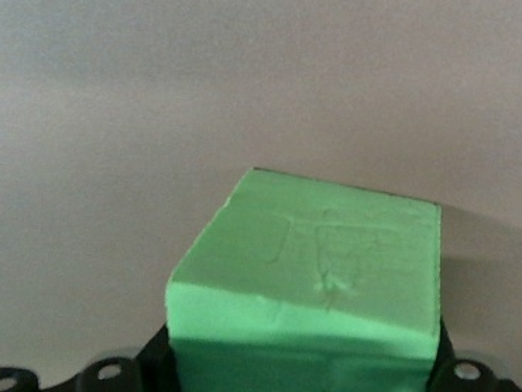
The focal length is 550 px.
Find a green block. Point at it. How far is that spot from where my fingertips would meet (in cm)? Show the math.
Where the fingertips would meet: pixel (310, 336), depth: about 16.4 cm
Green block: pixel (304, 296), depth: about 11.7 cm
Ahead = object depth - fingertip depth = 11.7 - 16.4 = -4.7 cm
Right of the fingertips: about 0.2 cm
Down from the fingertips: about -2.6 cm
Distance = sqrt(ahead^2 + right^2 + down^2) = sqrt((-4.7)^2 + 0.2^2 + (-2.6)^2) = 5.4 cm
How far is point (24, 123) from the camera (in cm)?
18.0
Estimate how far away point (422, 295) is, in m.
0.12
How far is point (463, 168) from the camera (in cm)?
15.7
